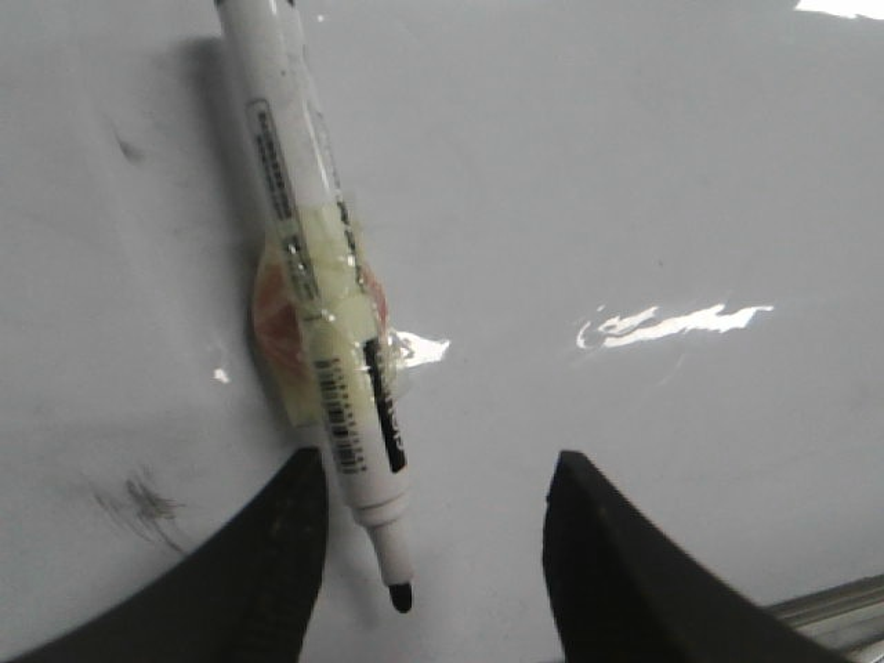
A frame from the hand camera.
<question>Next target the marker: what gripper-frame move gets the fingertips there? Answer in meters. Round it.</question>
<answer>0.02m left, 0.01m up, 0.03m forward</answer>
